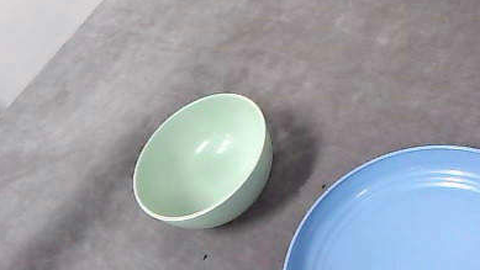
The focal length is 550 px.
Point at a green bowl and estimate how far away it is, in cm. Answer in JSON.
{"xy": [201, 168], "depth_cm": 55.6}
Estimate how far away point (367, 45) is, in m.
0.55
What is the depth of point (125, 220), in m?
0.56
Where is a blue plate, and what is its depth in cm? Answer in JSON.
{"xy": [446, 250], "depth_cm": 38.8}
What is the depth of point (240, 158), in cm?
53.0
